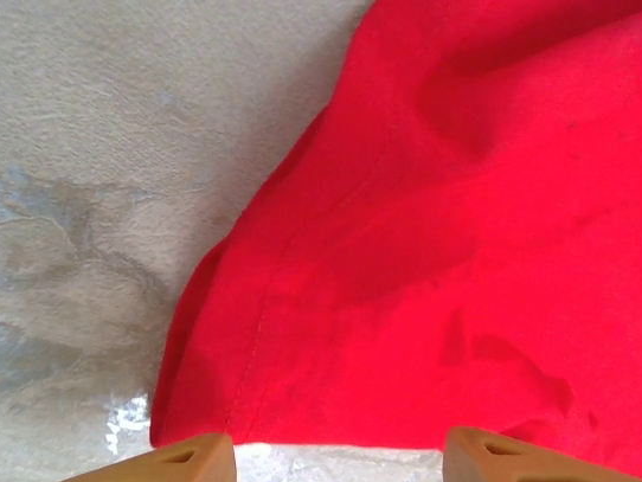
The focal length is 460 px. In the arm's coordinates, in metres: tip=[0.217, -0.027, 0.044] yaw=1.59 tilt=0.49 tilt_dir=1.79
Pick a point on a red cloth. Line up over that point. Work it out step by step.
Red cloth: at (480, 245)
Spot straight below the gripper: (286, 385)
Gap right in the image ≈ 0.058 m
Gap up in the image ≈ 0.029 m
Image right, in the arm's axes = (cos(yaw), sin(yaw)) = (cos(1.59), sin(1.59)) = (-0.019, 1.000)
Image up, in the arm's axes = (-sin(yaw), cos(yaw)) = (-1.000, -0.019)
Move = gap right × image right + gap up × image up = 0.058 × (-0.019, 1.000) + 0.029 × (-1.000, -0.019) = (-0.030, 0.057) m
Goal = tip + move = (0.217, -0.027) + (-0.030, 0.057) = (0.187, 0.030) m
Distance to move = √((-0.030)² + 0.057²) = 0.064 m
Lined up before the move (within 0.02 m)? 0.064 ≥ 0.02, so no
